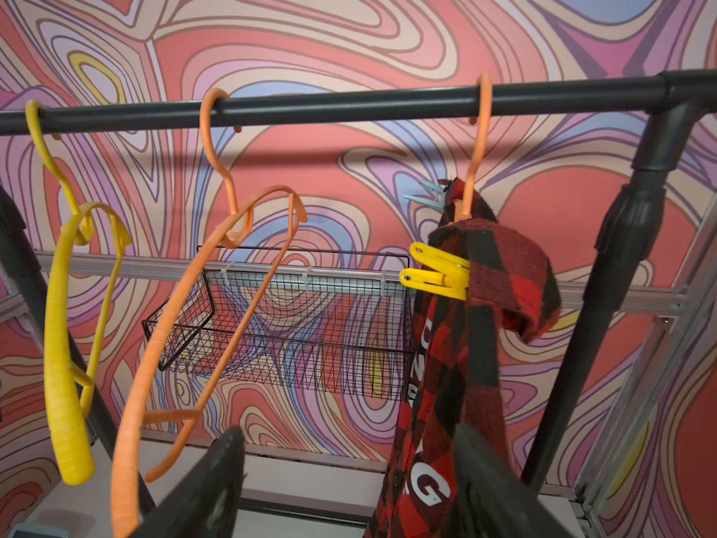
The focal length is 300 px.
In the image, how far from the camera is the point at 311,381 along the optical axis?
67.4 cm

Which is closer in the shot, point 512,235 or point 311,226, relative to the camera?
point 512,235

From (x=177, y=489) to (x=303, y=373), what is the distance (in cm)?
62.5

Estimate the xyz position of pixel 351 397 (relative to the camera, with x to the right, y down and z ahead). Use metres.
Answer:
(-0.018, 0.270, 0.677)

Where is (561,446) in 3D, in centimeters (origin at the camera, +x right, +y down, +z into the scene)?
(42.7, 34.9, 64.2)

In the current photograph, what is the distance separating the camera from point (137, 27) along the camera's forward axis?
443mm

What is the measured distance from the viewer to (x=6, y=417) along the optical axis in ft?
1.998

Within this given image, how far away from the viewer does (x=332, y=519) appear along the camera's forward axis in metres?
0.589

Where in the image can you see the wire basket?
(289, 367)

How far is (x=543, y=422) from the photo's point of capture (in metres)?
0.327

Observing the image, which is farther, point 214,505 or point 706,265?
point 706,265

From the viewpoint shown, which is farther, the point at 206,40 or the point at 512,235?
the point at 206,40

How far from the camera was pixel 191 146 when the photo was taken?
19.86 inches

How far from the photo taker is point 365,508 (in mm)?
621

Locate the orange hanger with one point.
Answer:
(127, 465)

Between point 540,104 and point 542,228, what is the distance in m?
0.321

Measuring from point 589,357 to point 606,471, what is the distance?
531 mm

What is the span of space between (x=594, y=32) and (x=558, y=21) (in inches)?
1.81

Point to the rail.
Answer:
(356, 106)

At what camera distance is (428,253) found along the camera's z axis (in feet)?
0.542

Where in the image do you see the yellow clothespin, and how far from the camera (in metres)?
(436,273), 0.174 metres
